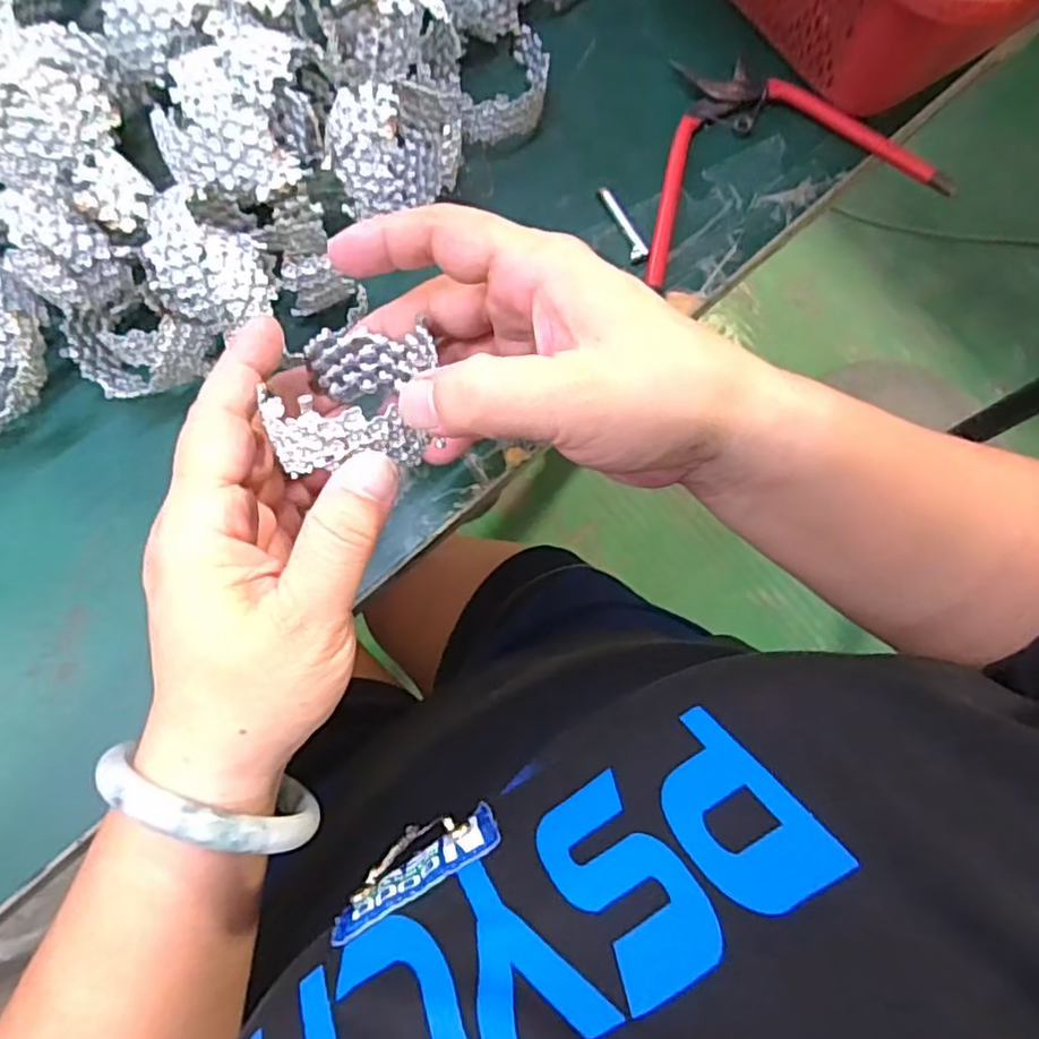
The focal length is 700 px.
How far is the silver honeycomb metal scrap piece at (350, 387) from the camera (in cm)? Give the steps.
Edge pixels: (267, 437), (430, 439)
Physical span across the view ~ 5.3 cm
Span in the image = sqrt((430 - 267)**2 + (439 - 437)**2) = 163 px
Depth = focal length * physical span / span in the image = 700 * 5.3 / 163 = 22.8 cm
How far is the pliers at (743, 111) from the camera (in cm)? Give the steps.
Edge pixels: (644, 282), (948, 179)
Physical span across the view ~ 16.2 cm
Span in the image = sqrt((948 - 644)**2 + (282 - 179)**2) = 321 px
Depth = focal length * physical span / span in the image = 700 * 16.2 / 321 = 35.3 cm
